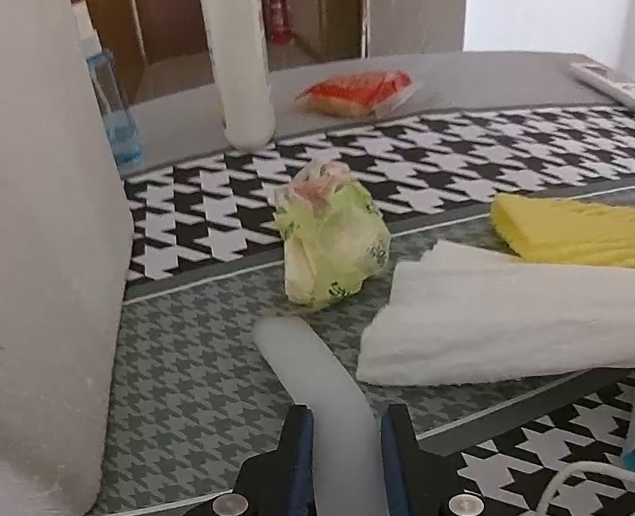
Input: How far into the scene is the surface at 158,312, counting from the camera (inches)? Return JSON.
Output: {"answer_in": 7.8}
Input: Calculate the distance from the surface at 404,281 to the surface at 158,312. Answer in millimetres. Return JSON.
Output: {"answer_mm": 110}
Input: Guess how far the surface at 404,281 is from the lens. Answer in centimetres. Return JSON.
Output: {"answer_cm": 17.0}
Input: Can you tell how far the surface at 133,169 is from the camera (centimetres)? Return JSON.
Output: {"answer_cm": 30.9}
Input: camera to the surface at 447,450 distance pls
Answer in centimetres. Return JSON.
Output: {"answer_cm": 13.8}
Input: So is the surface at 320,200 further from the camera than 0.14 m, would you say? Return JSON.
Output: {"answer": true}
